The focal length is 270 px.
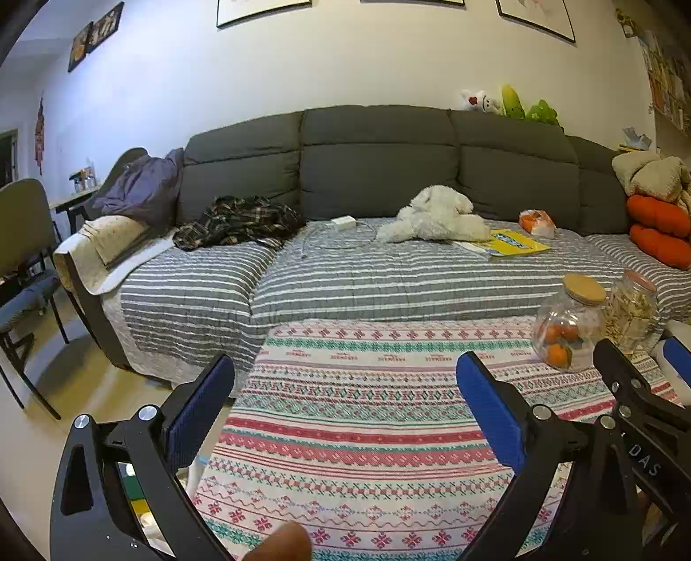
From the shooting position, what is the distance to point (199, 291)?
0.531 metres

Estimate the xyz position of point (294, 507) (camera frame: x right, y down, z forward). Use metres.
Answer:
(-0.052, 0.227, 0.200)

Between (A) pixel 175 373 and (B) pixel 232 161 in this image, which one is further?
(B) pixel 232 161

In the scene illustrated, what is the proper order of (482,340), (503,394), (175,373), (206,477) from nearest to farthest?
(503,394) < (206,477) < (482,340) < (175,373)

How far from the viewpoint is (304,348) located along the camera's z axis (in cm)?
42.0

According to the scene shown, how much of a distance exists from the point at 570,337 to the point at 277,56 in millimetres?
1422

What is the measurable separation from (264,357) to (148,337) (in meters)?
0.435

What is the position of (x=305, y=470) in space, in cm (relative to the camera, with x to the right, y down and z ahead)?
(-4.4, 20.5, 24.2)

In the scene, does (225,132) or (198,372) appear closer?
(198,372)

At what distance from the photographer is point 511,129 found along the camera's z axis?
828mm

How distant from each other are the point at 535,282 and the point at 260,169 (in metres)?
0.938

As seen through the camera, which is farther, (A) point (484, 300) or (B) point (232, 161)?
(B) point (232, 161)

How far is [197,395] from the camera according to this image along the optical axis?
0.083m

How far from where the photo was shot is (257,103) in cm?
100.7

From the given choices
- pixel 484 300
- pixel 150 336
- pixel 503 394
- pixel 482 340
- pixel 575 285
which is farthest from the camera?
pixel 150 336

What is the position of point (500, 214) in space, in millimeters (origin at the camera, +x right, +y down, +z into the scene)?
(554, -237, 849)

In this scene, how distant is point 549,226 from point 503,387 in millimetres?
886

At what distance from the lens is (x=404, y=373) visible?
1.205 feet

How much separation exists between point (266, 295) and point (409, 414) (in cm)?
35.4

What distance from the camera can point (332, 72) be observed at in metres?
0.933

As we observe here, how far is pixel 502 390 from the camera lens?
75 mm

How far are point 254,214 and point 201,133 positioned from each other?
26.10 inches

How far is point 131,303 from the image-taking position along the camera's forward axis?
55.1cm
